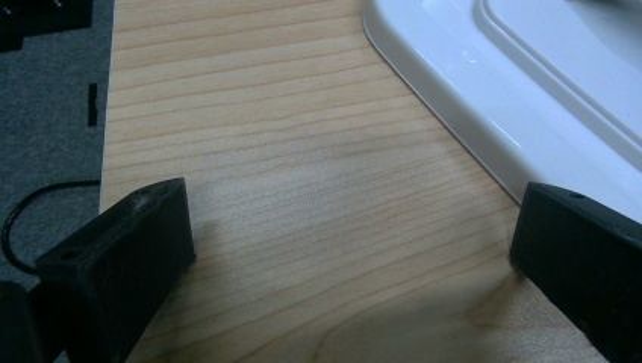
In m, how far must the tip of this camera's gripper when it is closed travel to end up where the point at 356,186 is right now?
0.007

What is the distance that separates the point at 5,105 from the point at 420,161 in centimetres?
142.5

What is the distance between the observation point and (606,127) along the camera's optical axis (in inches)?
4.55

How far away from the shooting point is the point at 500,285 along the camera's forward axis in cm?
9.7

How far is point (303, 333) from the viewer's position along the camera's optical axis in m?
0.092

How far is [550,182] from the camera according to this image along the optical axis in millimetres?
100

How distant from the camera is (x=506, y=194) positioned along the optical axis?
110 mm

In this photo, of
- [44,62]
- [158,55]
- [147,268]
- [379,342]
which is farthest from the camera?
[44,62]

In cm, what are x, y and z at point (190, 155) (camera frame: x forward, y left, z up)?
(11.5, 4.6, 0.9)

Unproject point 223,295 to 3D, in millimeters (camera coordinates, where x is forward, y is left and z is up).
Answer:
(96, 29, -33)

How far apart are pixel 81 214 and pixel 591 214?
1.108 m

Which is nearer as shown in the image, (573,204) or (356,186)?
(573,204)

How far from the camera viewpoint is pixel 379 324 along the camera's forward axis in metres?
0.093

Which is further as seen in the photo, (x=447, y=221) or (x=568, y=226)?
(x=447, y=221)

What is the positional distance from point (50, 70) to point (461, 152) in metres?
1.431

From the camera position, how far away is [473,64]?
117 mm

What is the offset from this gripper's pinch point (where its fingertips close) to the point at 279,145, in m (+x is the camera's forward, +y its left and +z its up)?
(0.003, 0.024, 0.020)

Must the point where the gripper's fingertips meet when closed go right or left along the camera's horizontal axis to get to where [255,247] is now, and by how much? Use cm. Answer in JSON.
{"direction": "left", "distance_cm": 3.0}

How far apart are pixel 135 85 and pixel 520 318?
15.3 centimetres

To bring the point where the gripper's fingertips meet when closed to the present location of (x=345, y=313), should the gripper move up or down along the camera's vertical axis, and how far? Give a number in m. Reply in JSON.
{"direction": "down", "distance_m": 0.030}

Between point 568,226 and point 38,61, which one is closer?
point 568,226

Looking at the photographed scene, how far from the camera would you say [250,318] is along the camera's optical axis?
93 millimetres

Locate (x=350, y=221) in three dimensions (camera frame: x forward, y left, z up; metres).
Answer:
(0.105, -0.009, -0.013)

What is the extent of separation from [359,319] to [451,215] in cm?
4.4

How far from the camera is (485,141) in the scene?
4.41 inches

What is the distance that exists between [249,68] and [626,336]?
13.3 centimetres

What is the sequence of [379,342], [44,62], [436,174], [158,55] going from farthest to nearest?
[44,62] > [158,55] > [436,174] > [379,342]
